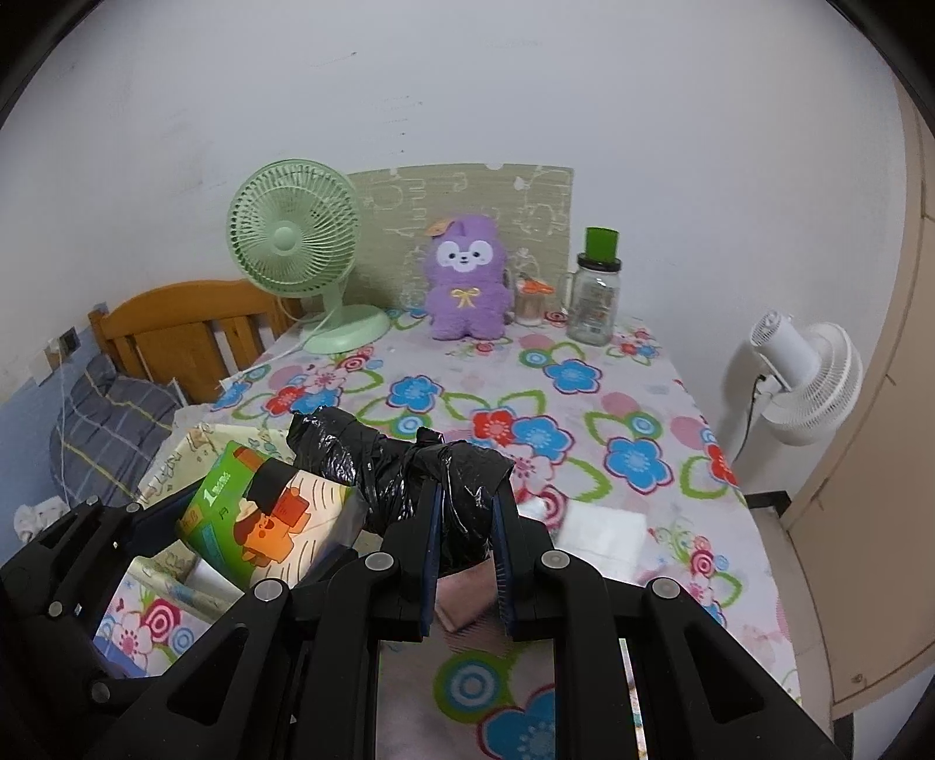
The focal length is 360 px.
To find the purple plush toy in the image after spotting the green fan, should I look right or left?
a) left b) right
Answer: b
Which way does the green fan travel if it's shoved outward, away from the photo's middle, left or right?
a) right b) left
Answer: b
